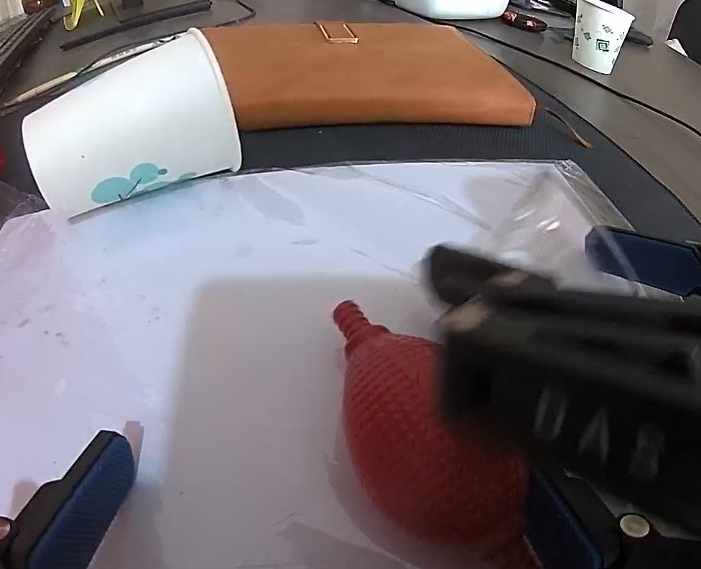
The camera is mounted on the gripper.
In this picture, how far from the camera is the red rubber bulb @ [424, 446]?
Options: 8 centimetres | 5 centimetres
8 centimetres
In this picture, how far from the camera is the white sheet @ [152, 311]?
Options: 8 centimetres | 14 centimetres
14 centimetres
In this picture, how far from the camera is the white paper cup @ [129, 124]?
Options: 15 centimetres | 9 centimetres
15 centimetres
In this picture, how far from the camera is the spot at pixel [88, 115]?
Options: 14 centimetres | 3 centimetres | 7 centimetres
14 centimetres
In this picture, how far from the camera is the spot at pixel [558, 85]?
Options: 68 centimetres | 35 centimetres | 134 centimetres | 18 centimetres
35 centimetres
